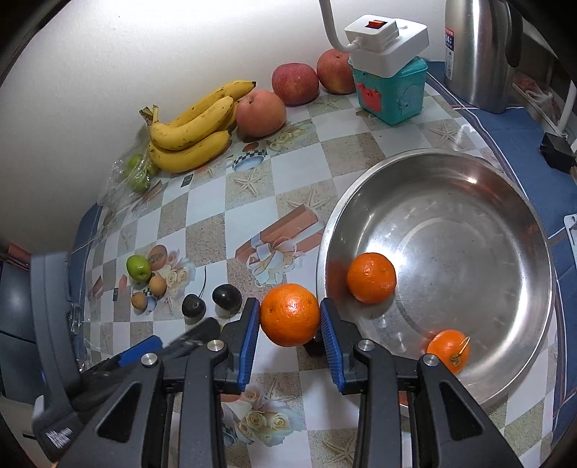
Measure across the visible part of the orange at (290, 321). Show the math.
True size ≈ 3.6 cm
Endpoints: (290, 283), (290, 347)
Apparent size = 347 − 283 = 64 px
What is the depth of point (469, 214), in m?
0.162
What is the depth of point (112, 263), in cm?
33.2
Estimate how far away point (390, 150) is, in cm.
21.7
